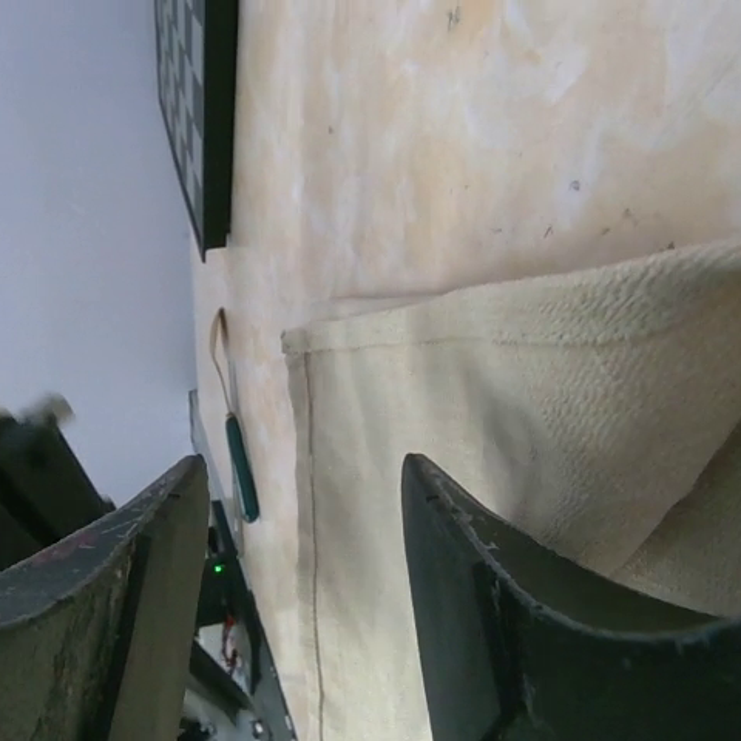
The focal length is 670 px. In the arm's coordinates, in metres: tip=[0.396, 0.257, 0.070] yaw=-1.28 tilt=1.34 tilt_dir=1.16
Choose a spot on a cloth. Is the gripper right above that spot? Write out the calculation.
Cloth: at (697, 405)
Going straight down, the gripper lands at: (491, 449)
Offset right in the picture ≈ 0.063 m
Offset up in the picture ≈ 0.026 m
Picture right, in the arm's axes = (cos(yaw), sin(yaw)) = (cos(-1.28), sin(-1.28)) = (0.287, -0.958)
Picture up, in the arm's axes = (-sin(yaw), cos(yaw)) = (0.958, 0.287)
Move = offset right × picture right + offset up × picture up = 0.063 × (0.287, -0.958) + 0.026 × (0.958, 0.287) = (0.043, -0.053) m
Goal = tip + move = (0.396, 0.257) + (0.043, -0.053) = (0.439, 0.204) m
Length of the move = √(0.043² + (-0.053)²) = 0.068 m
Lined up (within 0.02 m)? 0.068 ≥ 0.02, so no
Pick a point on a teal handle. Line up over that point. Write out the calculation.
Teal handle: at (247, 490)
Going straight down, the gripper lands at: (491, 449)
Offset right in the picture ≈ -0.338 m
Offset up in the picture ≈ -0.135 m
Picture right, in the arm's axes = (cos(yaw), sin(yaw)) = (cos(-1.28), sin(-1.28)) = (0.287, -0.958)
Picture up, in the arm's axes = (-sin(yaw), cos(yaw)) = (0.958, 0.287)
Move = offset right × picture right + offset up × picture up = -0.338 × (0.287, -0.958) + (-0.135) × (0.958, 0.287) = (-0.226, 0.285) m
Goal = tip + move = (0.396, 0.257) + (-0.226, 0.285) = (0.170, 0.542) m
Length of the move = √((-0.226)² + 0.285²) = 0.364 m
Lined up already (within 0.02 m)? 0.364 ≥ 0.02, so no
